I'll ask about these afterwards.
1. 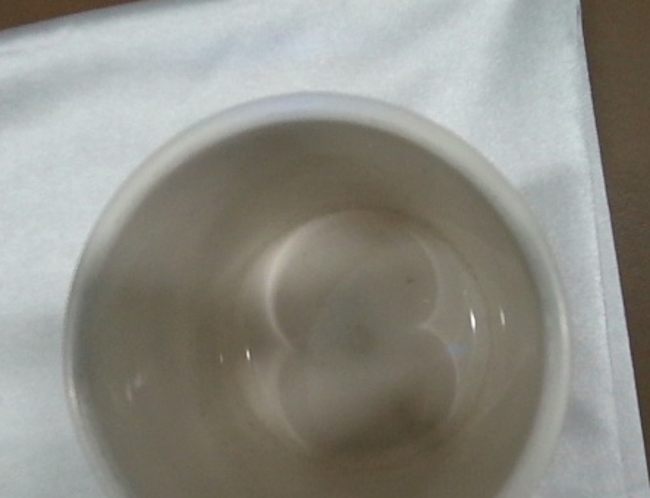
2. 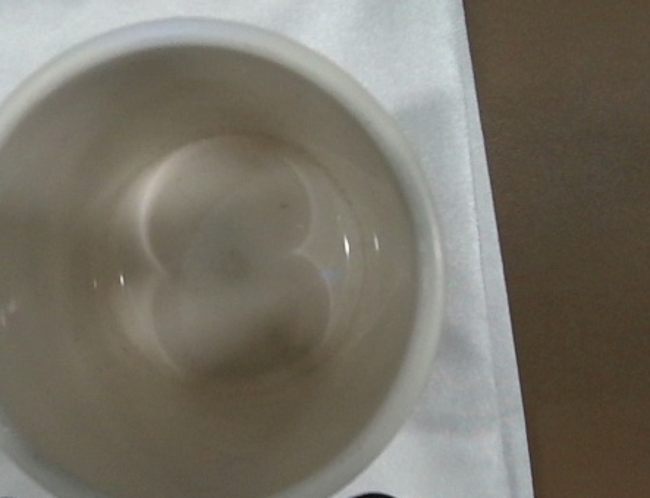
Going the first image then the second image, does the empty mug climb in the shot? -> yes
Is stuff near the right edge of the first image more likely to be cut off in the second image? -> no
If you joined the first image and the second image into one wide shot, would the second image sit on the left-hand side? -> no
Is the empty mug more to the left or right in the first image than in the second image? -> right
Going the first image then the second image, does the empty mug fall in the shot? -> no
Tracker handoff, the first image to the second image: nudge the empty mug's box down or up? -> up
